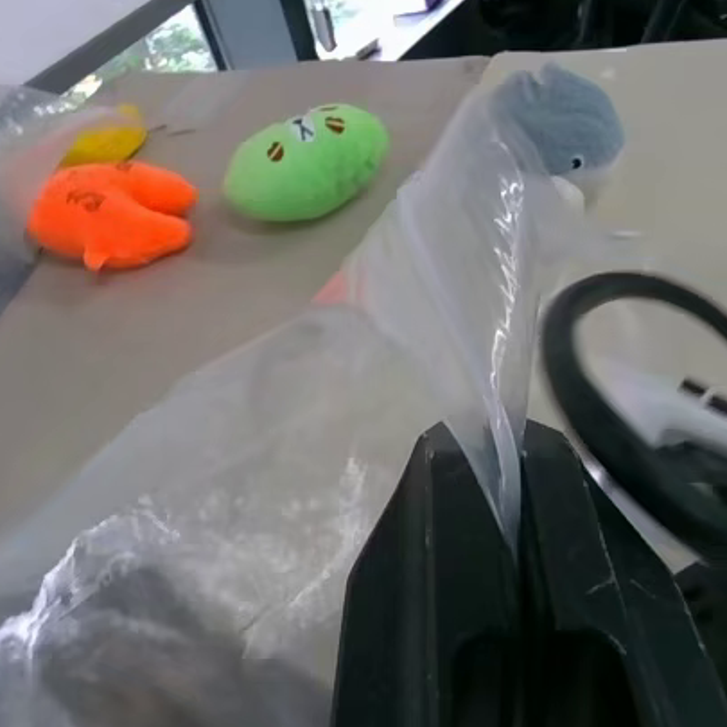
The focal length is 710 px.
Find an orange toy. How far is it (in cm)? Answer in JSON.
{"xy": [105, 216], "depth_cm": 40.4}
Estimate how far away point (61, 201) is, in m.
0.414
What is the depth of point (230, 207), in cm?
43.7
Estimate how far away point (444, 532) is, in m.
0.068
